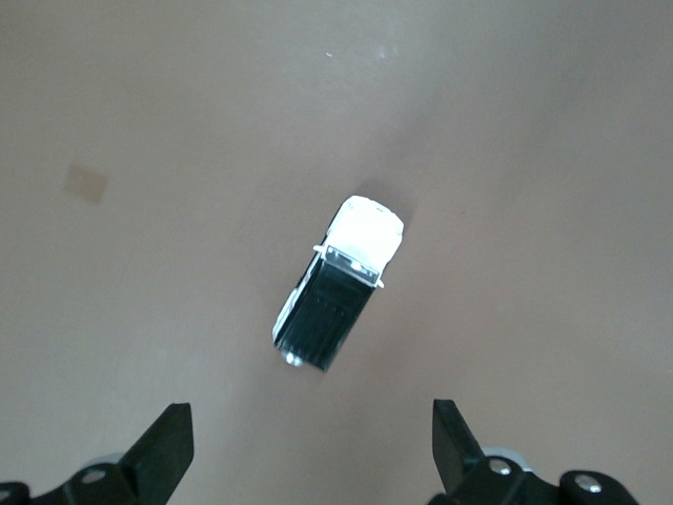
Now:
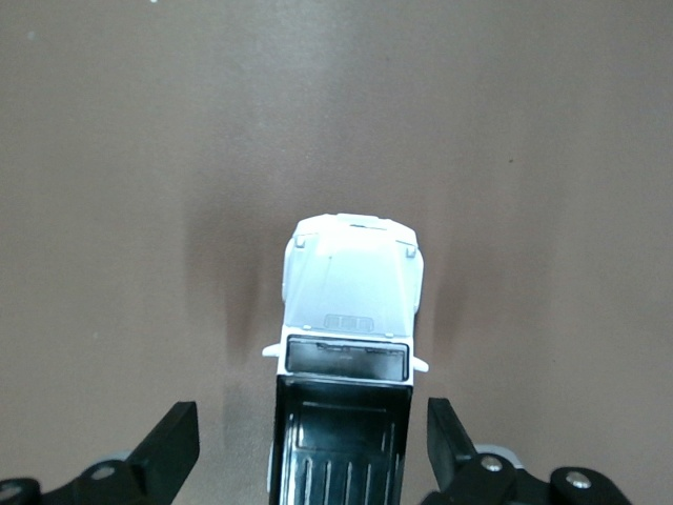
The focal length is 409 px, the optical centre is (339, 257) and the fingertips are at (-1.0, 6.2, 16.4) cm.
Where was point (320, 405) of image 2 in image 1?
[333, 278]
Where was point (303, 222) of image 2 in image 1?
[354, 197]
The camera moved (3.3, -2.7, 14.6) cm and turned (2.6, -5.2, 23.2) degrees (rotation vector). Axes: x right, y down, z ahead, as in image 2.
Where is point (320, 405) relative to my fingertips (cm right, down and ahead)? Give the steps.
Same point in image 1: (333, 278)
Lens distortion: small
Corrected for the turn = (333, 278) rotated by (-2.6, 5.2, -23.2) degrees = (382, 290)
Shift in y = 290 - 405 = -115 px
Pixels from centre = 290 - 257 = 33 px
Depth = (focal length * move down - pixels from centre * move ahead) / shift = (409 * (-2.7) - 33 * 14.6) / (-115) = (-1104.3 - 481.8) / (-115) = -1586.1 / (-115) = 13.8 cm
Right of the camera = (x - centre x) * depth / focal length = (320 - 339) * 13.8 / 409 = -0.6 cm
Down from the camera = (y - centre y) * depth / focal length = (405 - 257) * 13.8 / 409 = 5.0 cm
Offset = (right, down, depth) - fingertips = (-0.6, 5.0, 13.8) - (-1.0, 6.2, 16.4) = (0.4, -1.2, -2.6) cm
Between the fingers? maybe
